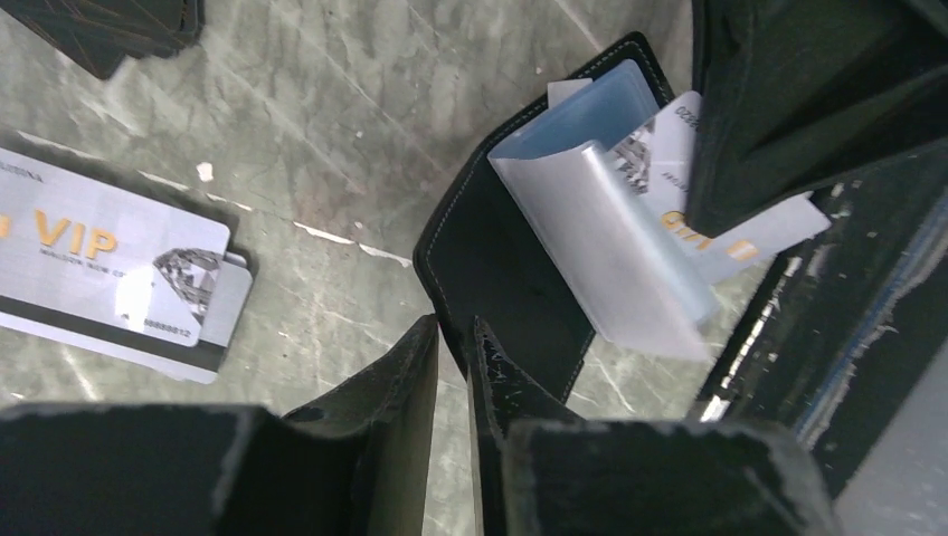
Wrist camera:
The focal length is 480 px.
Q: Along the direction of approach, how far does the card holder located at x=485, y=268 lie ahead of the tips? In inches, please.
A: 1.2 inches
Q: Can you confirm the card holder located at x=485, y=268 lies to the right of the end effector? (Y/N)
A: Y
